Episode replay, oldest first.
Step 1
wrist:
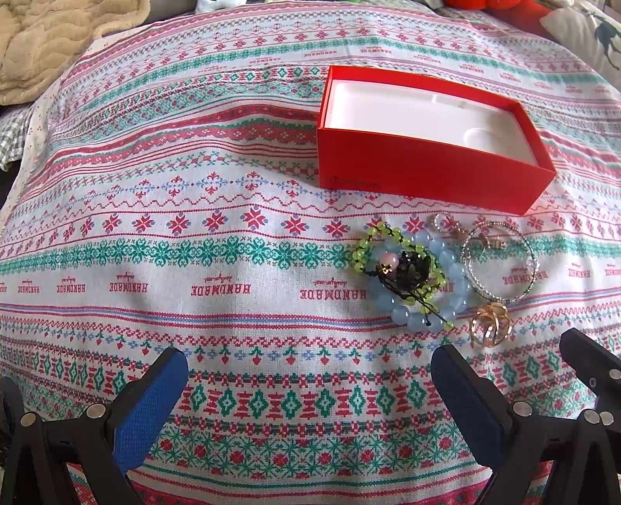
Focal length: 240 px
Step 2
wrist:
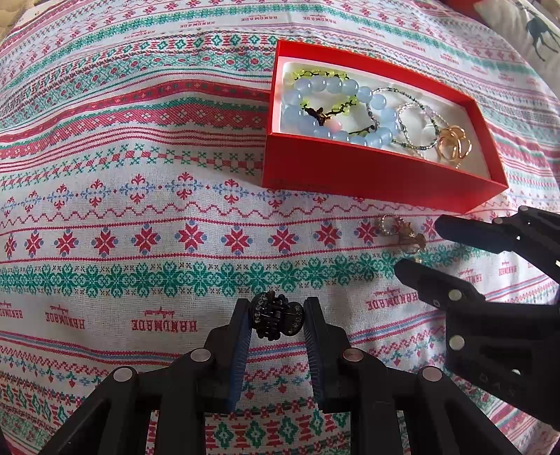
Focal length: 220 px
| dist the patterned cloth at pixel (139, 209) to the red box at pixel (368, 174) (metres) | 0.15 |
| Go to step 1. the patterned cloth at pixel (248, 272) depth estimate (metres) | 0.18 |
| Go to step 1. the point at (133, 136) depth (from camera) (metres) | 0.25 |
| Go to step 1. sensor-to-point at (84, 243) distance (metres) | 0.19 |
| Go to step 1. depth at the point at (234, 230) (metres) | 0.19 |
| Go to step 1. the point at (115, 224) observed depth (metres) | 0.19 |
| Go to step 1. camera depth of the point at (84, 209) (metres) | 0.20 |
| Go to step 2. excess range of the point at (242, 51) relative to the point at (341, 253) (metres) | 0.03 |
